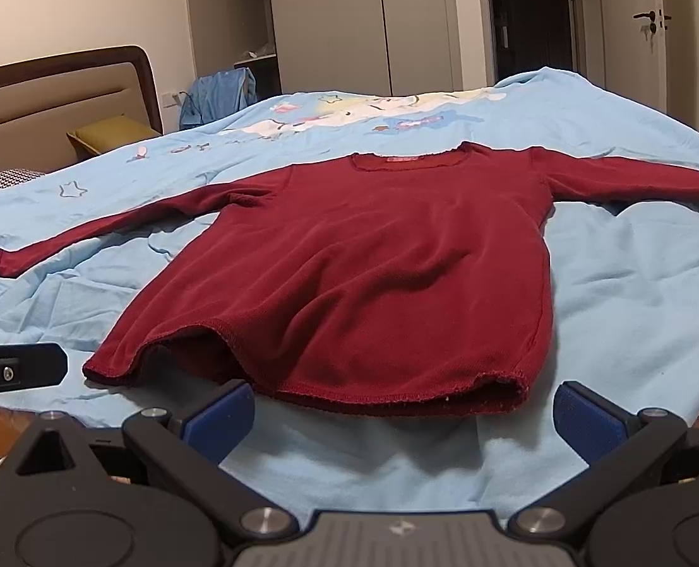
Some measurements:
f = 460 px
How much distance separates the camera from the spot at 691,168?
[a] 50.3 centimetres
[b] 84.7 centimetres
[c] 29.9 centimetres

[a]

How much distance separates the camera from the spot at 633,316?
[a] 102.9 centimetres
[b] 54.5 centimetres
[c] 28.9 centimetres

[c]

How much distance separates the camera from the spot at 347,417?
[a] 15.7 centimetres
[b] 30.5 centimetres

[b]

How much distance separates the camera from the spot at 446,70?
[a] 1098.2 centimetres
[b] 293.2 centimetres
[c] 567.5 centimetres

[b]

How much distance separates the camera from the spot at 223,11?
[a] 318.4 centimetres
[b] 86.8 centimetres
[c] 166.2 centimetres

[a]

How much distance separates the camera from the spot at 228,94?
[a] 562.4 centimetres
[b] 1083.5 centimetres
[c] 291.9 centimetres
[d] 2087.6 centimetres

[c]

